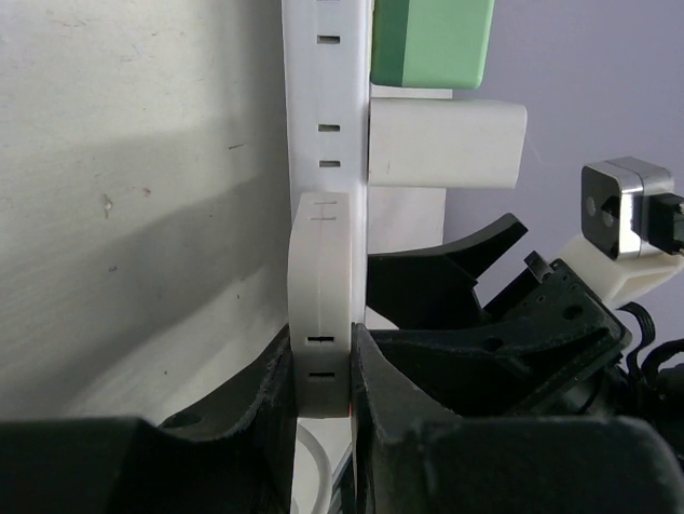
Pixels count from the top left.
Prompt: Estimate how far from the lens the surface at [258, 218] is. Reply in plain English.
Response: Measured from the camera, the surface at [258, 218] is 19.3 centimeters away.

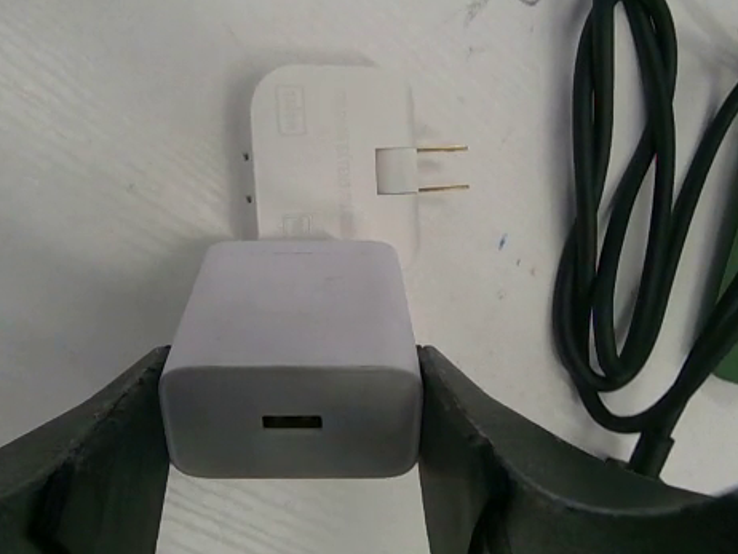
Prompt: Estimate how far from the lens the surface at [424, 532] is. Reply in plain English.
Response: Measured from the camera, the surface at [424, 532] is 22.8 centimeters away.

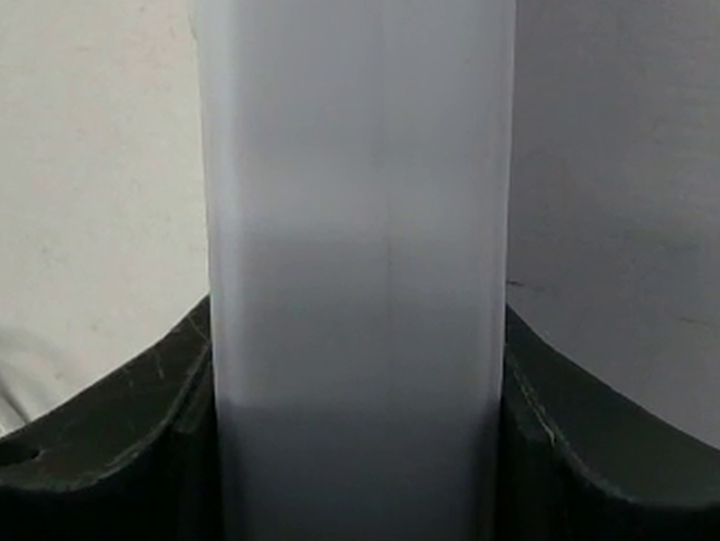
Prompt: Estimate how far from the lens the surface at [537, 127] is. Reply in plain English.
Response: Measured from the camera, the surface at [537, 127] is 14.8 centimeters away.

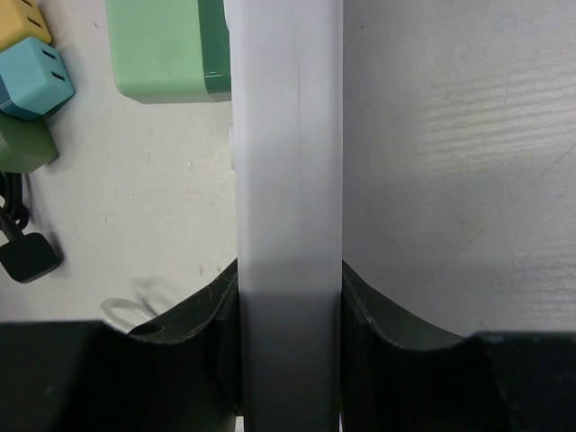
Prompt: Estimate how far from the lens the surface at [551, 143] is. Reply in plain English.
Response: Measured from the camera, the surface at [551, 143] is 12.4 centimeters away.

